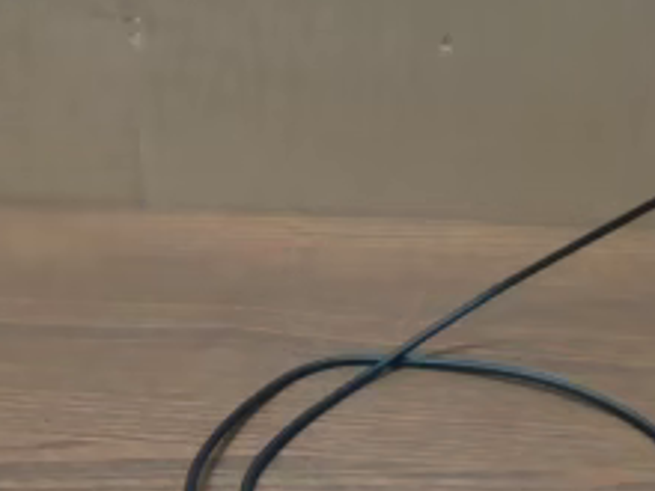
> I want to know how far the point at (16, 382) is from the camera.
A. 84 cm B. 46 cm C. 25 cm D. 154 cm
B
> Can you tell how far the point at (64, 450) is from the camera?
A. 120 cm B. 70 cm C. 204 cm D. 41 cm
D
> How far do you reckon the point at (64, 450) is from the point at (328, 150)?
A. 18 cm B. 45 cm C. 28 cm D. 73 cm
C
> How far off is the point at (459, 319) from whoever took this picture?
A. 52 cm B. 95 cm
A
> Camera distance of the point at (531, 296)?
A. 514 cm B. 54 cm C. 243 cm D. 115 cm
B
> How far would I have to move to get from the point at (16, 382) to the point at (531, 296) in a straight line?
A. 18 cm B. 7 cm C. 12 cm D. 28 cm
D
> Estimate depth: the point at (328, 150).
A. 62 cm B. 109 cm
A
